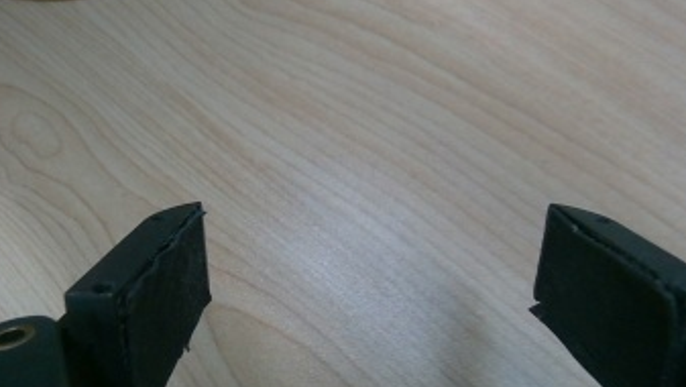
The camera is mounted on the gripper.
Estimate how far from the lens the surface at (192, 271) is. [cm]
8.7 cm
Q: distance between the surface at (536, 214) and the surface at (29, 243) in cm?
16.7 cm
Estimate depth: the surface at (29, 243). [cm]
14.1 cm
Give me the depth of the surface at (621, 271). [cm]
7.3 cm
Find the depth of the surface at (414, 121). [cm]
16.2 cm
